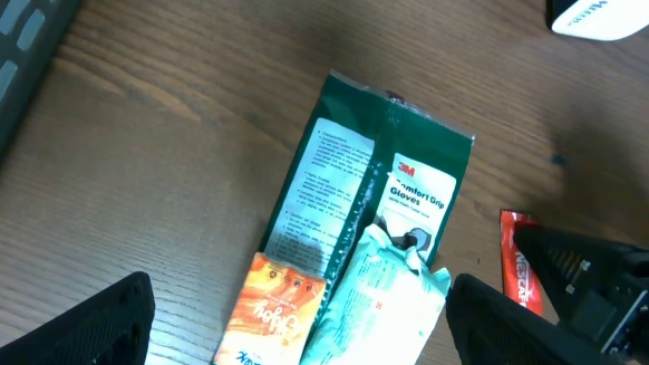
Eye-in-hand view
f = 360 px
<question>If the pale green wipes packet @ <386, 306> and the red packet @ <522, 286> swapped places, which one would move rightward in the picture, the red packet @ <522, 286> or the pale green wipes packet @ <386, 306>?</question>
<answer>The pale green wipes packet.</answer>
<question>A tight bounding box around the pale green wipes packet @ <386, 306> must grow to also include the orange tissue packet @ <279, 300>. Which side edge has to be pushed outward, the right or left one?</question>
<answer>Left.</answer>
<question>To push the red packet @ <522, 286> off the farther of the photo's left and right edges, which side of it do I poke, right or left?</question>
<answer>Right.</answer>
